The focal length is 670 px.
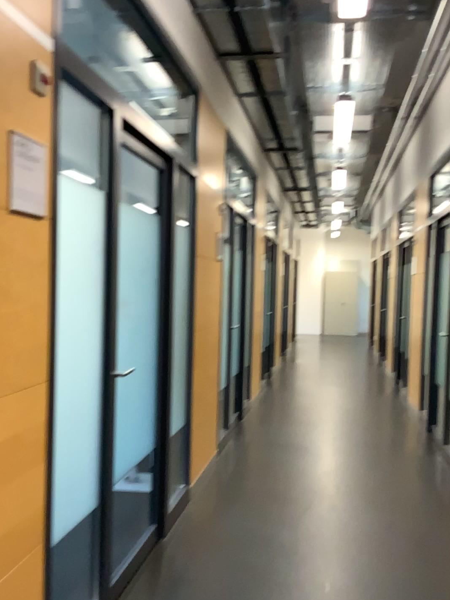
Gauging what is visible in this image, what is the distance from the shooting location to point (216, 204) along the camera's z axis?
493 cm

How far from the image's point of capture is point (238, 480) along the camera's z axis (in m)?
4.72

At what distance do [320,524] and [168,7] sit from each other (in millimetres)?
2981

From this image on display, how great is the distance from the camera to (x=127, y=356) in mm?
3178

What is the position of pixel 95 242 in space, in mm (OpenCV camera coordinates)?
(-478, -212, 2481)

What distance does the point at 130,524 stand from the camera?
12.7 feet

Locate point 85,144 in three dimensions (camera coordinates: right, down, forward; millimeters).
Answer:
(-504, -565, 2447)

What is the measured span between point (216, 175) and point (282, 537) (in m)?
2.58

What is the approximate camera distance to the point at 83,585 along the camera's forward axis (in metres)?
3.05

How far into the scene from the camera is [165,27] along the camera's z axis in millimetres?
3564

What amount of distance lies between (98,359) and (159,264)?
1101 millimetres

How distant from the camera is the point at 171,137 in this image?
4.05 m

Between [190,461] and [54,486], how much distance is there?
2264 millimetres

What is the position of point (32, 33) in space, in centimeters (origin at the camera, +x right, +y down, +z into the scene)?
(-54, -75, 191)

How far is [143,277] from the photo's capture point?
336cm

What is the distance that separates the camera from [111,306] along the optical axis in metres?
2.69
